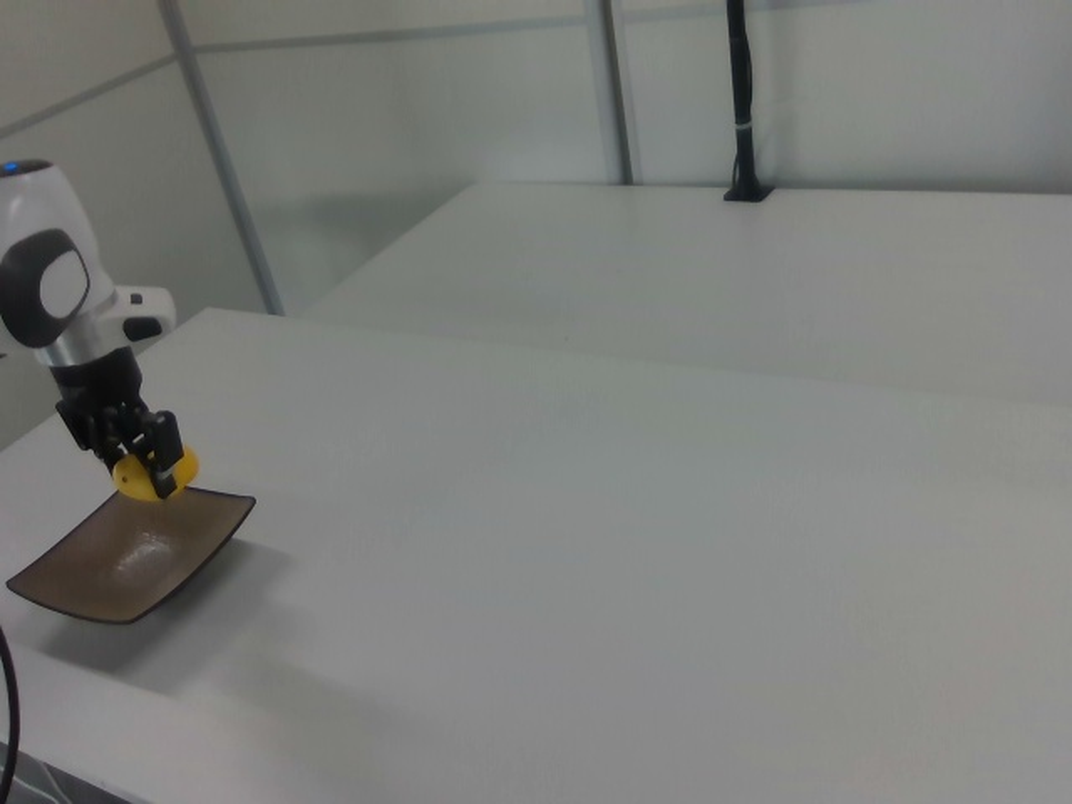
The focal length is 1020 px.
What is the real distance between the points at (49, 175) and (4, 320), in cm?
14.6
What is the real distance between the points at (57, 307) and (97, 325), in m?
0.091
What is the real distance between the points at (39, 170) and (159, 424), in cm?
25.8
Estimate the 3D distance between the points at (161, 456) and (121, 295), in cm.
16.2
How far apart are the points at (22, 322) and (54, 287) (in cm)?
4.0
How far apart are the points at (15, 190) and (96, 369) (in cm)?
18.2
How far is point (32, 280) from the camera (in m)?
0.816
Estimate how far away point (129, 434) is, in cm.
101.3
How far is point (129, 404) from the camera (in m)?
0.991
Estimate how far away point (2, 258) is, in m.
0.806
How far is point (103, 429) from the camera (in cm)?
103.0
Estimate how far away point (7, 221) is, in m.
0.833
